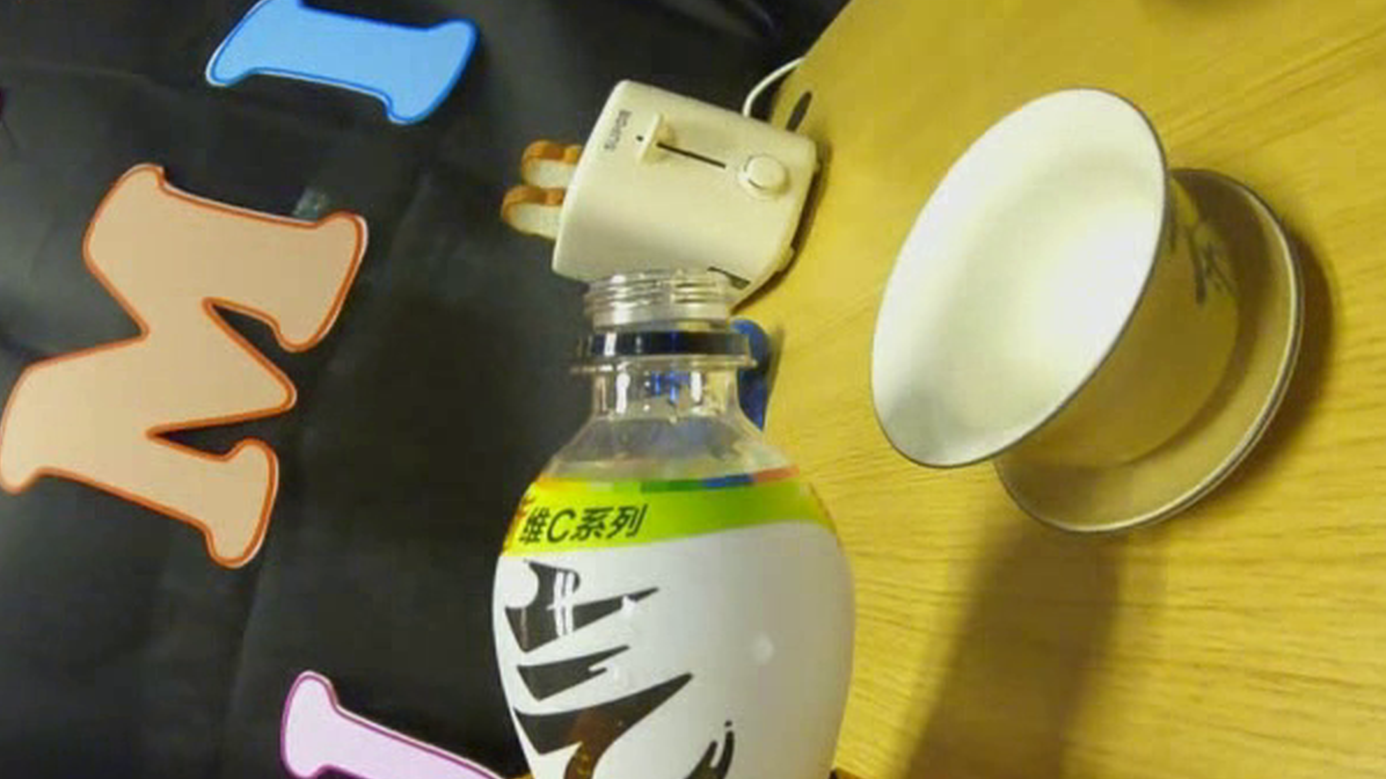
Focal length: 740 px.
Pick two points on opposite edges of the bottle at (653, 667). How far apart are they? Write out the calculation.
Physical size ≈ 5.1 cm
Opposite edges: (501, 667), (849, 667)
Size in pixels = 849 - 501 = 348 px
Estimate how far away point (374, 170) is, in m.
0.61
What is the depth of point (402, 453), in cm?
60.6
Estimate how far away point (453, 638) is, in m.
0.61
